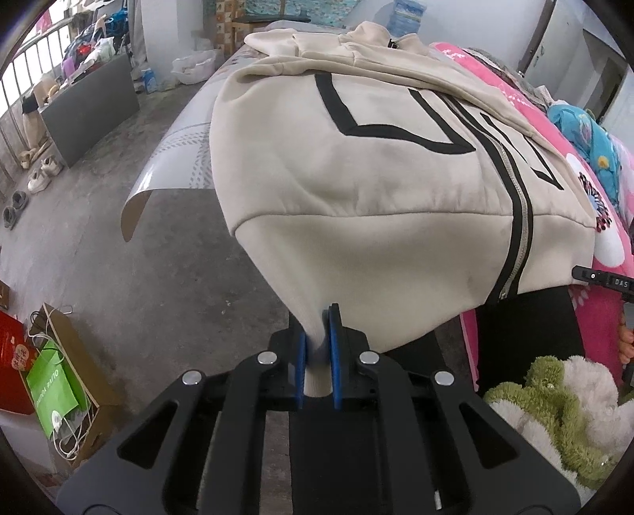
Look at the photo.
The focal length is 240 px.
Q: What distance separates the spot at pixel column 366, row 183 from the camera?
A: Roughly 132 mm.
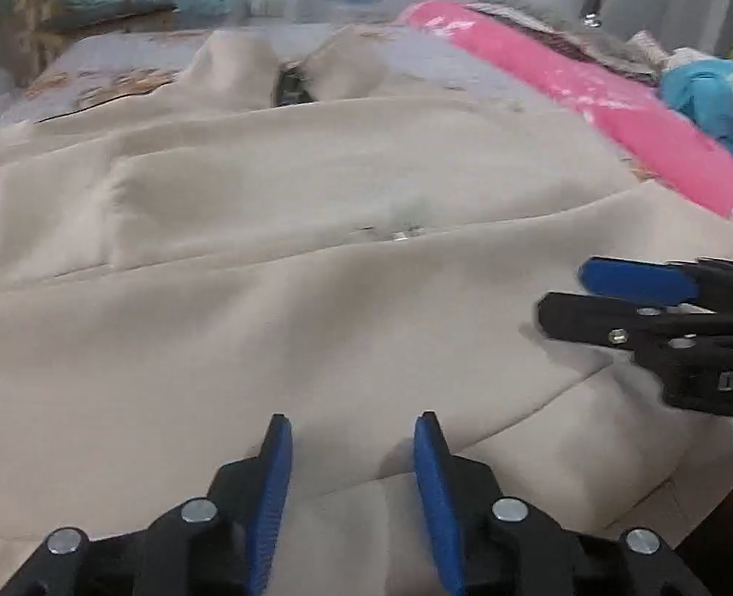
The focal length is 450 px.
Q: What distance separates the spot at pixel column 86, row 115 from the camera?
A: Roughly 250 mm.
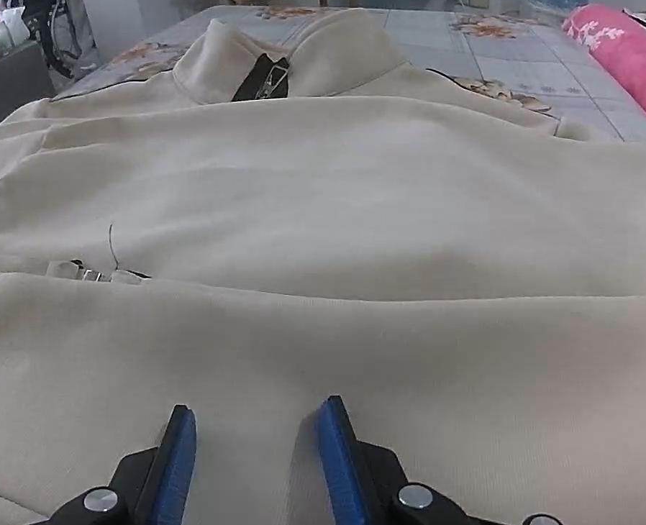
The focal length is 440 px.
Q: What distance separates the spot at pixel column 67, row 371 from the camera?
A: Roughly 127 mm.
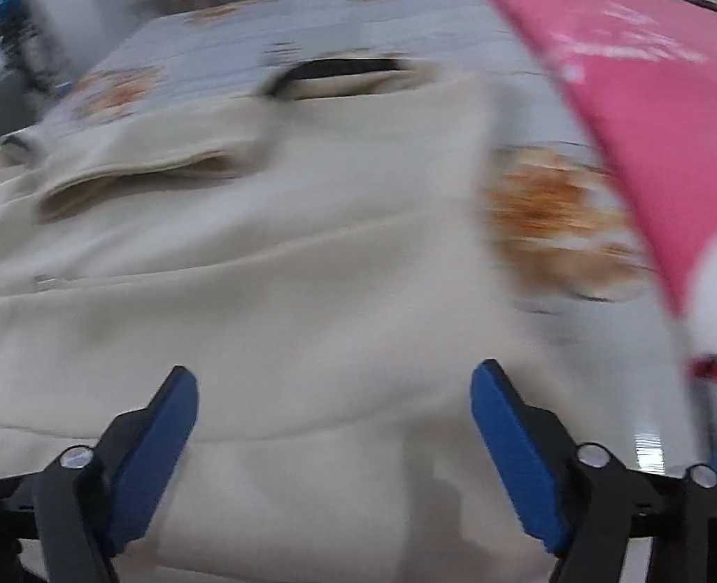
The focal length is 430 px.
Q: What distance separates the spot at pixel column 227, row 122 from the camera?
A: Roughly 255 mm.
